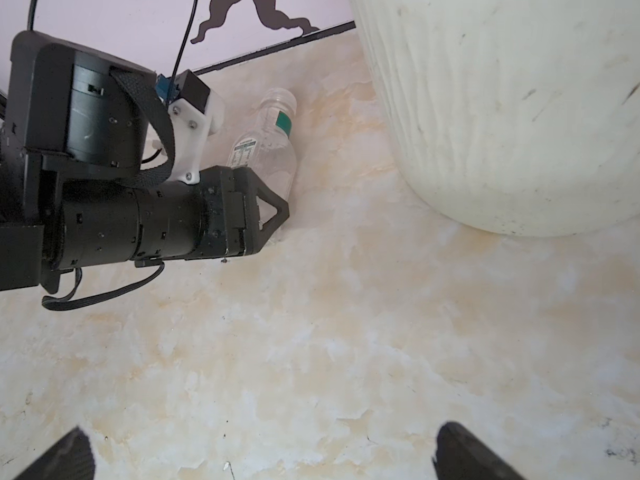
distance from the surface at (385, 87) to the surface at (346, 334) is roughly 182 mm
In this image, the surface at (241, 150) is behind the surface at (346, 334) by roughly 55 mm.
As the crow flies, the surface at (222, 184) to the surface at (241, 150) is 113 mm.
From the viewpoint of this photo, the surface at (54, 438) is 347 mm away.
